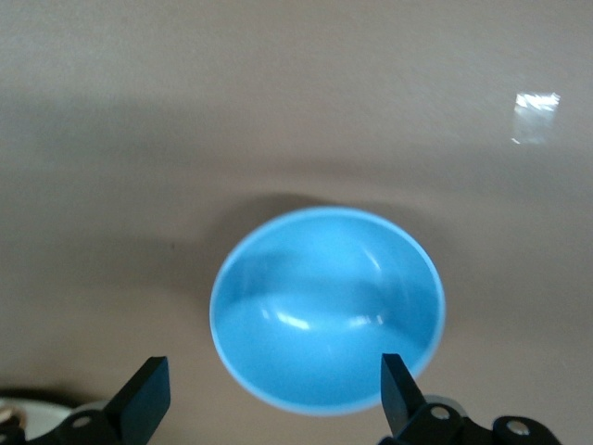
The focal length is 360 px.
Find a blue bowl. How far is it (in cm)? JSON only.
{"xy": [328, 289], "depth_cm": 25.3}
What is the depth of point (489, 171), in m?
0.237
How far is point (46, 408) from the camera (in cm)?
26.6
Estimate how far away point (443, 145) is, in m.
0.231
